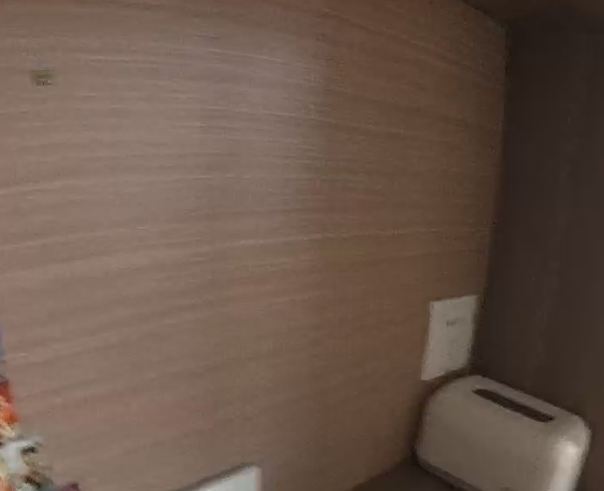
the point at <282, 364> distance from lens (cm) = 37
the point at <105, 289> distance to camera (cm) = 27
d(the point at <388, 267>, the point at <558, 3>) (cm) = 29
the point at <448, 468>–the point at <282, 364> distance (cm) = 24
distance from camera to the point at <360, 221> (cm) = 40
